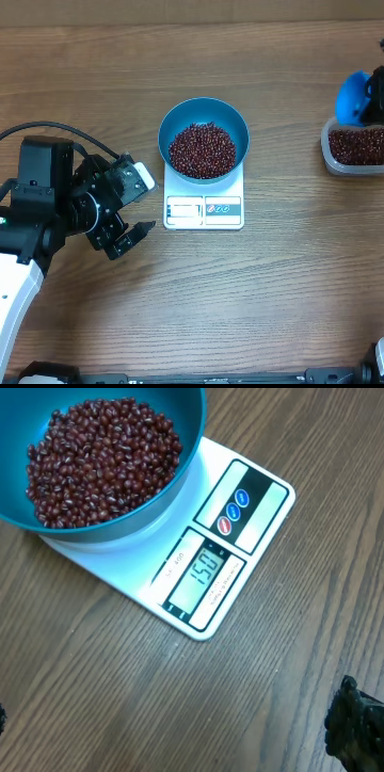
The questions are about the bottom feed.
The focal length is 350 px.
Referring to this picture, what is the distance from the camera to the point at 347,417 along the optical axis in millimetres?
328

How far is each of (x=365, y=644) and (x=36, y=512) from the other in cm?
27.2

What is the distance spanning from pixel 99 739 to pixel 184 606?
122 mm

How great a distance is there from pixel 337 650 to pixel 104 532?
0.645 ft

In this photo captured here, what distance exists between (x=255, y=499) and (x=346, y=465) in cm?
9.5

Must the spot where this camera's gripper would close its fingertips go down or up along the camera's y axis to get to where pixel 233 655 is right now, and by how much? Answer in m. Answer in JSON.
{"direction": "down", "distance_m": 0.025}

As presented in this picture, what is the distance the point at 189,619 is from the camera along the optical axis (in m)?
0.268

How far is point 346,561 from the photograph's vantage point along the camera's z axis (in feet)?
0.959

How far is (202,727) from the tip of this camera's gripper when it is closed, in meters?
0.184

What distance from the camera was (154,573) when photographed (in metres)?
0.275

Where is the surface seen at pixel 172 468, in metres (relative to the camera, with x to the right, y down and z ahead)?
(-0.016, -0.086, 0.266)

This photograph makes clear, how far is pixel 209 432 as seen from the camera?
0.330 m

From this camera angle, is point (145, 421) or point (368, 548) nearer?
point (145, 421)

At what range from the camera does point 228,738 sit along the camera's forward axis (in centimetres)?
25.9

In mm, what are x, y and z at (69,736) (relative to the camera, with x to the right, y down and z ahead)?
(-95, 122, 262)

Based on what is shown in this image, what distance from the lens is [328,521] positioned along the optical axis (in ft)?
0.991

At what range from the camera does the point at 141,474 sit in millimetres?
254

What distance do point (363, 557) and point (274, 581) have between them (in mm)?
76

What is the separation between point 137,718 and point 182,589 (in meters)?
0.106

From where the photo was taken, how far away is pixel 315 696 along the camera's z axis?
26.5cm

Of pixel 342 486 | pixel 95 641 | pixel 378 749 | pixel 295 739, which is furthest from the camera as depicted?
pixel 342 486

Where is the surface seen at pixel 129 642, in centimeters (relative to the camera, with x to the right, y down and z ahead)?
(-5.1, 5.1, 28.0)

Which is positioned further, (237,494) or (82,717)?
(237,494)

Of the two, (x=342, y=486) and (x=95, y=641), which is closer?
(x=95, y=641)

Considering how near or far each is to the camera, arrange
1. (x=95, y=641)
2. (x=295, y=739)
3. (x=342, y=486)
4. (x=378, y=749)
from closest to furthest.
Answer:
(x=378, y=749) < (x=295, y=739) < (x=95, y=641) < (x=342, y=486)

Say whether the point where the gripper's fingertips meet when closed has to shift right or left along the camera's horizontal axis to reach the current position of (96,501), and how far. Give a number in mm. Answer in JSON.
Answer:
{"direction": "left", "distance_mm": 63}

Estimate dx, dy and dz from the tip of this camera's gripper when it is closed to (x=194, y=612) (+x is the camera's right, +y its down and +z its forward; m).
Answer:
(0.008, -0.009, 0.174)
